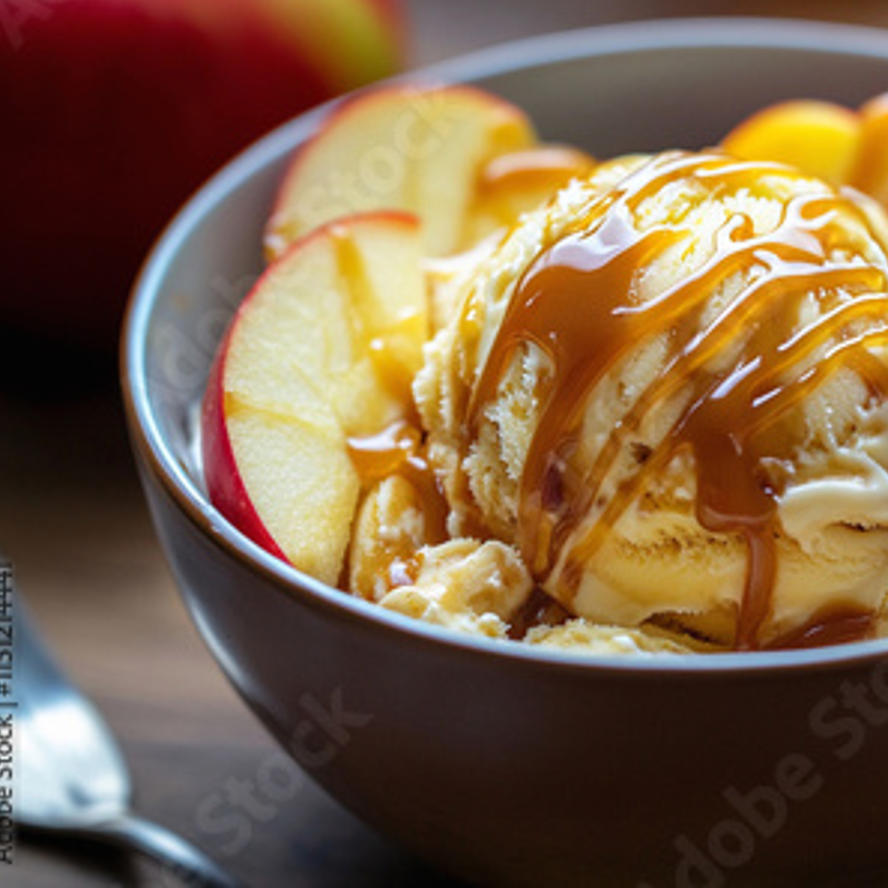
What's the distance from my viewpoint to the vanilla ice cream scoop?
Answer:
29 cm
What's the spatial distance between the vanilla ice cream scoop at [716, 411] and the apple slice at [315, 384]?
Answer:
5 cm
